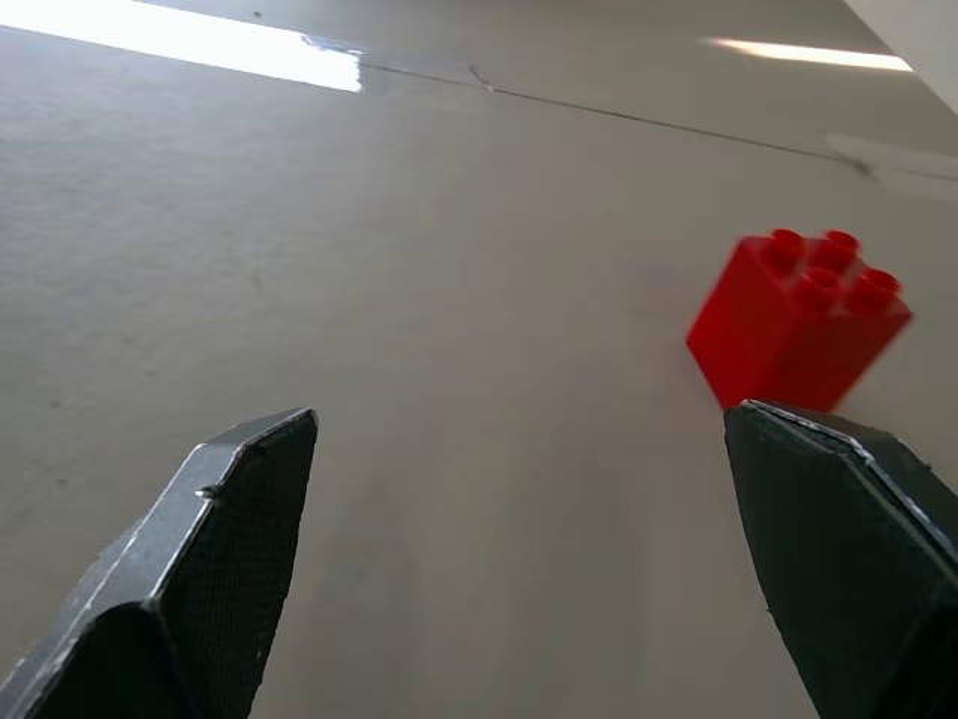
- Could you tell me the width of the red cube? No need to be exact.
- About 54 mm across.
- Where along the depth axis is the red cube, counting from the camera? No need to be exact.
- The red cube sits about 137 mm away.
